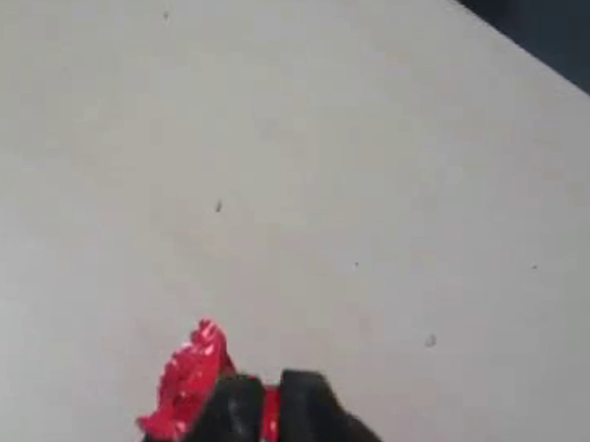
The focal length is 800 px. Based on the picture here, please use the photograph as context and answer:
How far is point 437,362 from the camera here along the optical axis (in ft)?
0.86

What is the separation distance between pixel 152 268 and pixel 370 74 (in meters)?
0.12

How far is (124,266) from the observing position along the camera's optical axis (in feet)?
0.88

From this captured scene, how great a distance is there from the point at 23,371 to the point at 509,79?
22.1 centimetres

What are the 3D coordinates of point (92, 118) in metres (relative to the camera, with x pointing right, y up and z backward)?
(-0.076, 0.039, -0.301)

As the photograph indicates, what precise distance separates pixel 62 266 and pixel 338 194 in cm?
10.0

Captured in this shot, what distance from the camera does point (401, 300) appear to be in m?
0.27

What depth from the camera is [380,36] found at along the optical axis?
0.34 meters

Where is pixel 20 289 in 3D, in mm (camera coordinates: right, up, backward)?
(-89, -22, -259)

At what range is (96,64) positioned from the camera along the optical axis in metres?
0.32

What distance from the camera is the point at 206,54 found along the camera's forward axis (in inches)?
12.80

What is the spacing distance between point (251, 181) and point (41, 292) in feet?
0.27

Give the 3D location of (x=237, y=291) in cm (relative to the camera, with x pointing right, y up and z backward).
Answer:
(-1.9, -2.3, -26.8)

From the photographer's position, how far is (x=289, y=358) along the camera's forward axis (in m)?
0.26

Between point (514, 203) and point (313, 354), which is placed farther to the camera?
point (514, 203)

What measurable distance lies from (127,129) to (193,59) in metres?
0.04

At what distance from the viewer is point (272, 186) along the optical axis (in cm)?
29.3

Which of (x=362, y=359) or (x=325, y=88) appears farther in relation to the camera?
(x=325, y=88)

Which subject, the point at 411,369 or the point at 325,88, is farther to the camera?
the point at 325,88

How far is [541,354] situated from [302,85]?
0.449 feet

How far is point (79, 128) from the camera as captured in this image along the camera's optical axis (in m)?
0.30
